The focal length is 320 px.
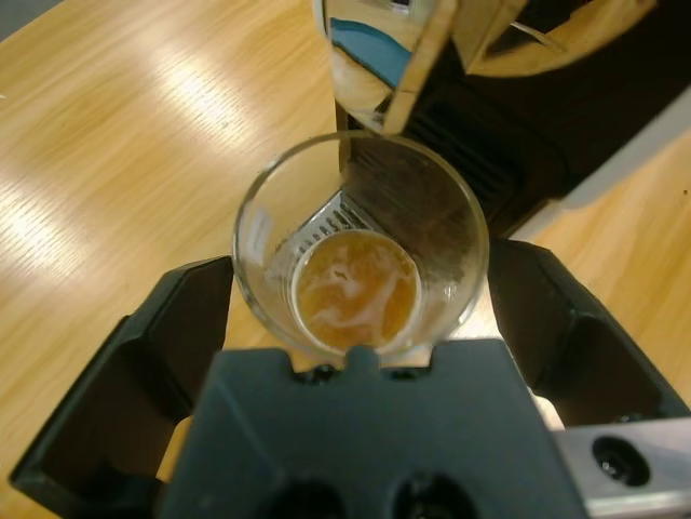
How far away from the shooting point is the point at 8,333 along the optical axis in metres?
0.18

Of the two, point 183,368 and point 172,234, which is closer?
point 183,368

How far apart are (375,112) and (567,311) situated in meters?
0.06

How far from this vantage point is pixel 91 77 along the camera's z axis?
0.24 m

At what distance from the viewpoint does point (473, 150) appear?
3.80 inches

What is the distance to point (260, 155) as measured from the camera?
0.23m

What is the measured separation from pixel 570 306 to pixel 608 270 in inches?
6.98

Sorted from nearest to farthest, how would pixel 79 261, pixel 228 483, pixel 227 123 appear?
1. pixel 228 483
2. pixel 79 261
3. pixel 227 123

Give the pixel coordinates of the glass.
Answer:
[362,254]

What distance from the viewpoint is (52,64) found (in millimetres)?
243

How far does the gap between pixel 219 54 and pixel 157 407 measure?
0.901 feet

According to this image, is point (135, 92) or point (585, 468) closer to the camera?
point (585, 468)

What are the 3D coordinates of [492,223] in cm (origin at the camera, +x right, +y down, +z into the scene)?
(5.1, -2.1, 11.7)

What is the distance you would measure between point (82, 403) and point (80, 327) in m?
0.17

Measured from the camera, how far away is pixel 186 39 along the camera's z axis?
25.4 cm

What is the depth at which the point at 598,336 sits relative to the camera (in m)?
0.07

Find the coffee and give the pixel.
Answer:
[355, 295]

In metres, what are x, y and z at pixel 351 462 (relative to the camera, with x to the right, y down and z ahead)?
(0.000, 0.024, 0.042)

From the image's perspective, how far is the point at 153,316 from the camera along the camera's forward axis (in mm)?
77
